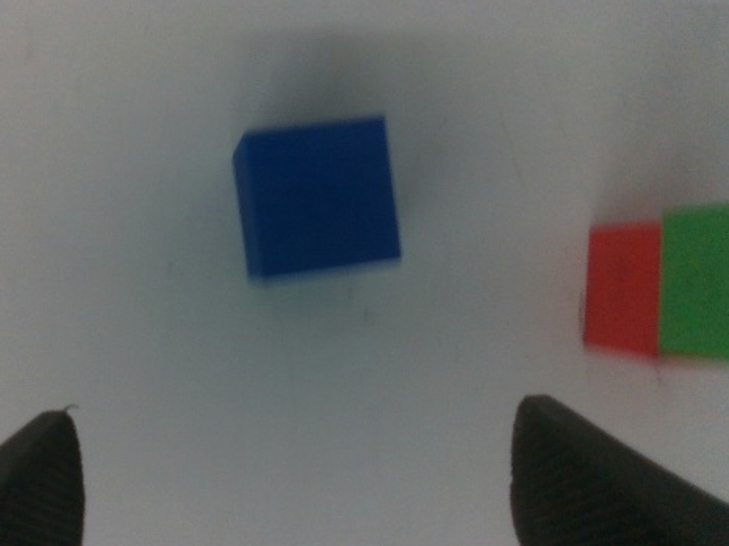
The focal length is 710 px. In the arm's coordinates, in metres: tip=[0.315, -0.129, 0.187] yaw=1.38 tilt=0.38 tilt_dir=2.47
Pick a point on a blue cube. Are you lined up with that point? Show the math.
Blue cube: pixel (312, 169)
Where the gripper would land: (212, 337)
Gap right in the picture: about 0.033 m
Gap up in the picture: about 0.062 m
Picture right, in the arm's axes = (cos(yaw), sin(yaw)) = (cos(1.38), sin(1.38)) = (0.190, 0.982)
Picture up, in the arm's axes = (-sin(yaw), cos(yaw)) = (-0.982, 0.190)
Move = gap right * picture right + gap up * picture up = 0.033 * (0.190, 0.982) + 0.062 * (-0.982, 0.190) = (-0.055, 0.044) m
New position = tip + move = (0.315, -0.129) + (-0.055, 0.044) = (0.260, -0.085) m
Length of the move = sqrt((-0.055)^2 + 0.044^2) = 0.070 m
Lined up (within 0.02 m)? 0.070 >= 0.02, so no
